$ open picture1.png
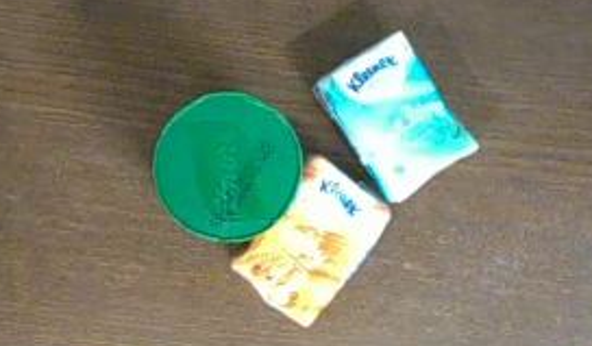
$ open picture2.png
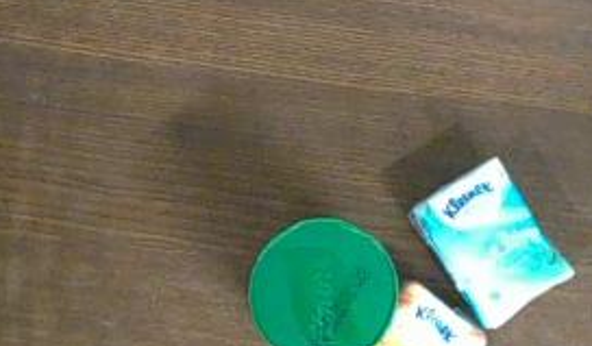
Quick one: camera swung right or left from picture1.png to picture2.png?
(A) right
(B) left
B
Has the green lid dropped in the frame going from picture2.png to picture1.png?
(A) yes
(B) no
B
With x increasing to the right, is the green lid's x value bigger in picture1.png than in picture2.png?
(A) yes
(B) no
B
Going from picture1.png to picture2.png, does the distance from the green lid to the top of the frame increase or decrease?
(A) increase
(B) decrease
A
